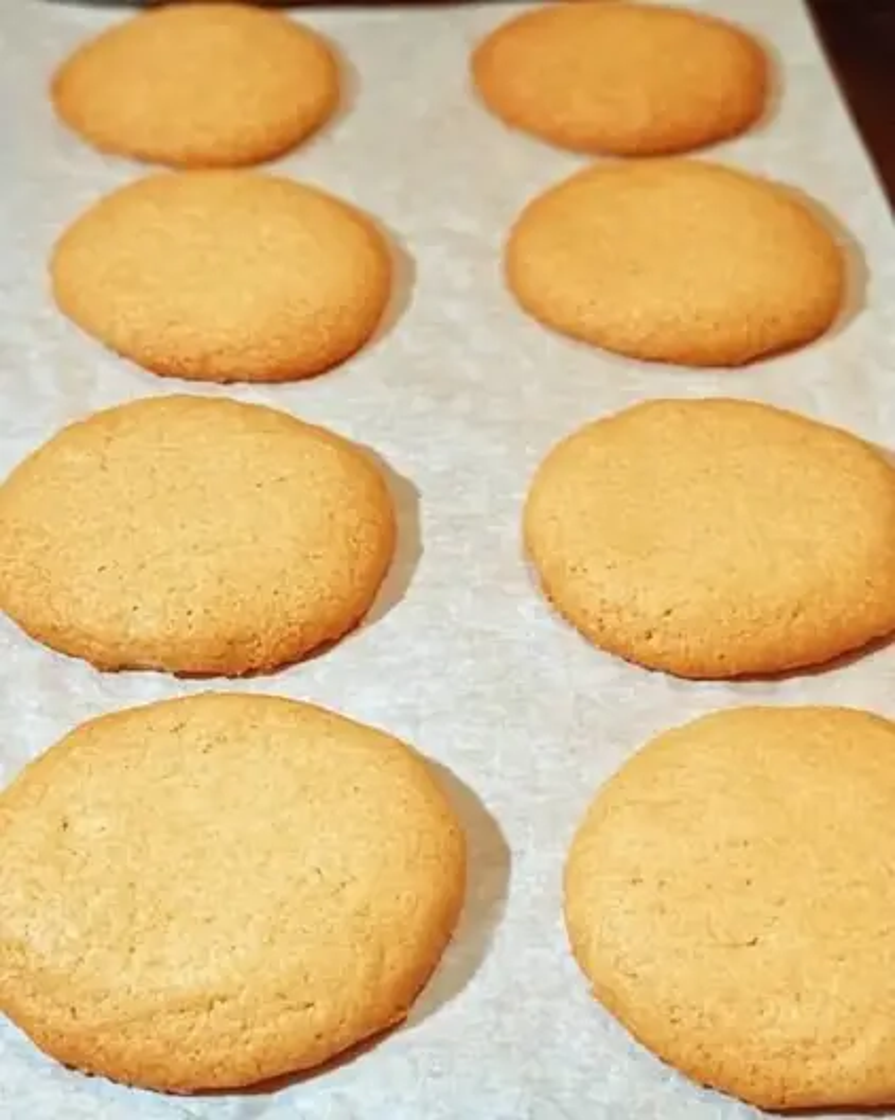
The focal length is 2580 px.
Prompt: If you stretched a string from pixel (518, 932) straight to the golden brown cookie at (225, 278), how long would it be in cm?
Response: 17.3

Prompt: the depth at the golden brown cookie at (225, 278) in cm?
Response: 56.7

Prompt: Distance of pixel (410, 620) from the lens in cm?
Response: 51.4

Prompt: How much distance separates the camera from pixel (215, 457) in cm?
Response: 53.0

